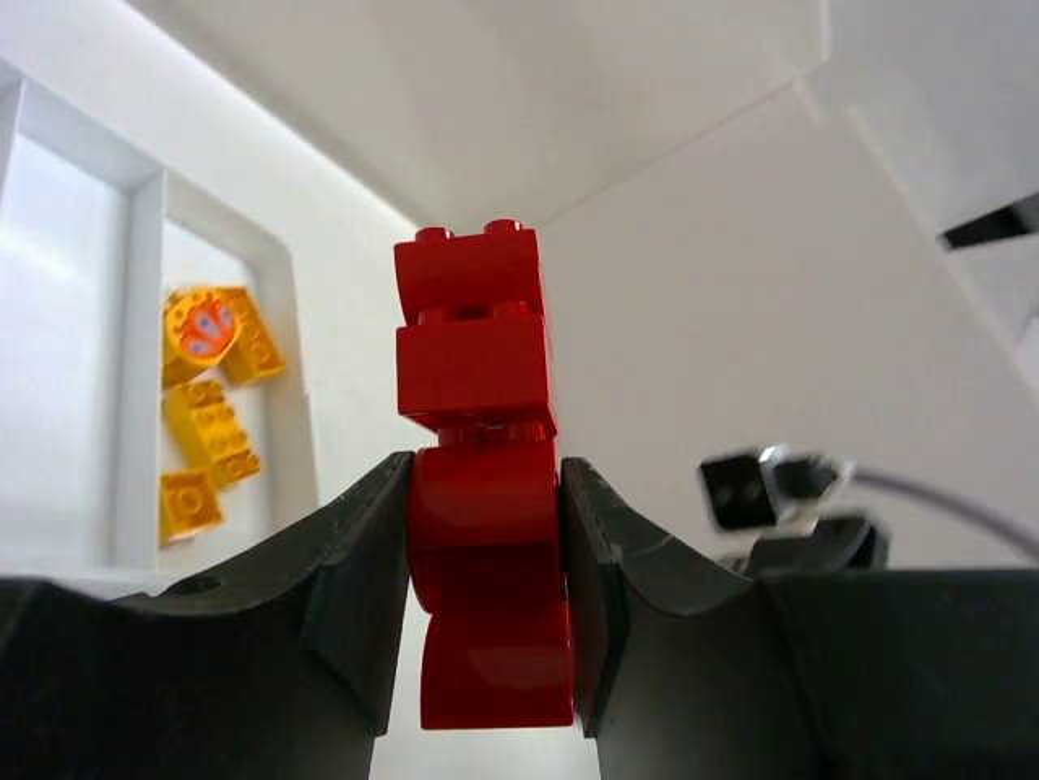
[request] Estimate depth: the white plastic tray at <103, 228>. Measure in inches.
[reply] Roughly 14.7 inches from the viewpoint.
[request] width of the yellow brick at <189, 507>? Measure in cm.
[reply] 2.9 centimetres
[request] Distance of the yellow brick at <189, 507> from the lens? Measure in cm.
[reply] I'd estimate 32.5 centimetres.
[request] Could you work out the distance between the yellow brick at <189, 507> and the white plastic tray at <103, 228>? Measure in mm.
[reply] They're about 181 millimetres apart.
